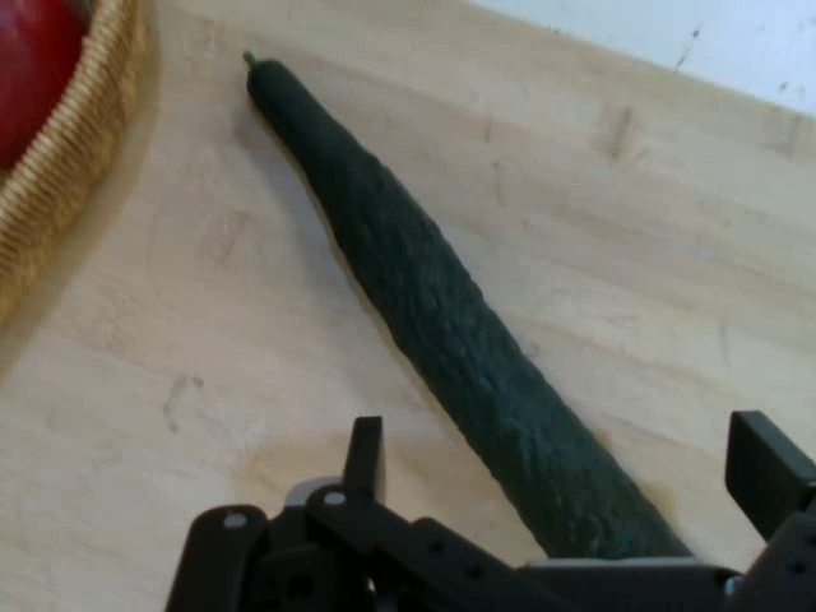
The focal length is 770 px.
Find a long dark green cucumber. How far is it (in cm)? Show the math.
Location: (440, 319)
Edge pixels: (403, 354), (481, 293)
Apparent size = sqrt((481 - 403)**2 + (354 - 293)**2) = 99 px
Real size ~ 3.6 cm
Distance from the camera = focal length * real size / apparent size = 770 * 3.6 / 99 = 28.0 cm
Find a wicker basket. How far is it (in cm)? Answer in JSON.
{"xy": [64, 191], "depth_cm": 26.7}
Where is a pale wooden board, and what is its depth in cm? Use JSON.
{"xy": [613, 268], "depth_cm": 30.4}
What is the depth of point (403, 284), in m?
0.27
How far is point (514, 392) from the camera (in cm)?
26.2
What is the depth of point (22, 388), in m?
0.30
